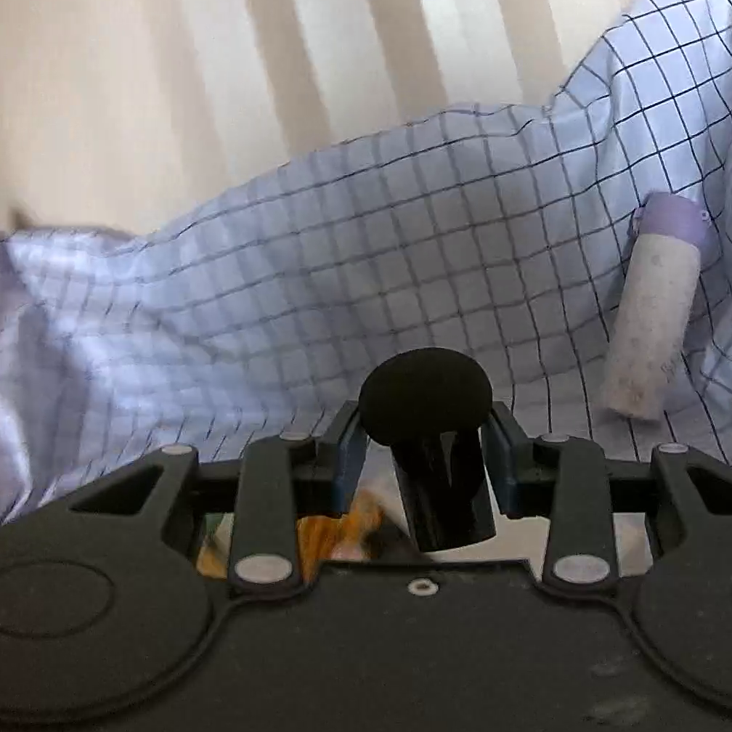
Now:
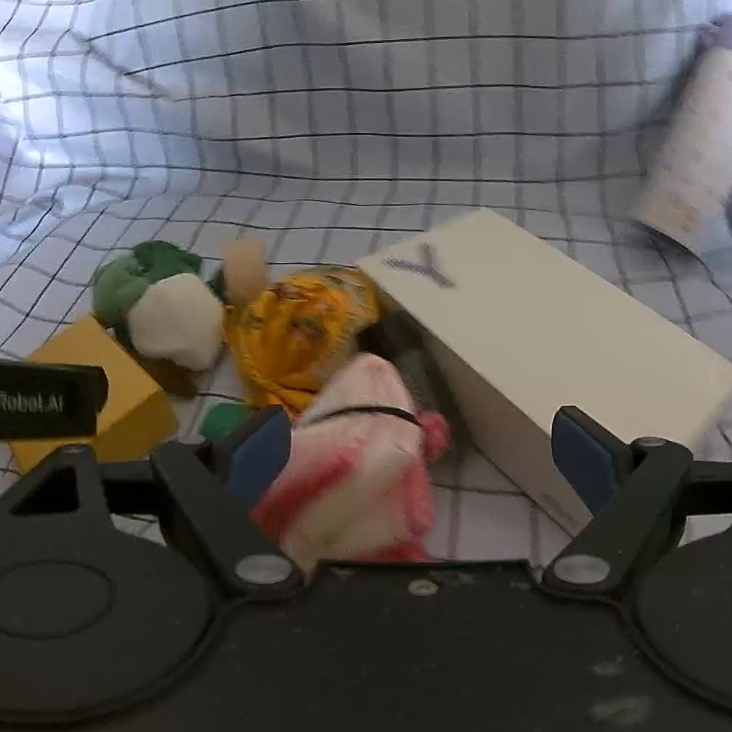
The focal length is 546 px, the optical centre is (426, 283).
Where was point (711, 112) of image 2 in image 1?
[643, 295]
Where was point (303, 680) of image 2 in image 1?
on the gripper
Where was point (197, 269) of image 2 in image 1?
hidden
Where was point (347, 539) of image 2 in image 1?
hidden
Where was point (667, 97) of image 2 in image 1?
[617, 285]
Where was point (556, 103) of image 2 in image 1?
[527, 314]
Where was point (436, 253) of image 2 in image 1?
hidden
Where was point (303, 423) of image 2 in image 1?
hidden
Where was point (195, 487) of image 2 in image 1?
on the gripper
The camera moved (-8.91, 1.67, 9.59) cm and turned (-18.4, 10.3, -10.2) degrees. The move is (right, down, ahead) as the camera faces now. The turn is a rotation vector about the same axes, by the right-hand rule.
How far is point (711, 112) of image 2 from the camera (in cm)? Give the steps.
Same point in image 1: (643, 295)
Lens distortion: too large to triangulate
Depth ≈ 32.0 cm
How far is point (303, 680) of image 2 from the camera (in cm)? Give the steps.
Same point in image 1: it moves with the camera, so can't triangulate
Depth ≈ 4.0 cm
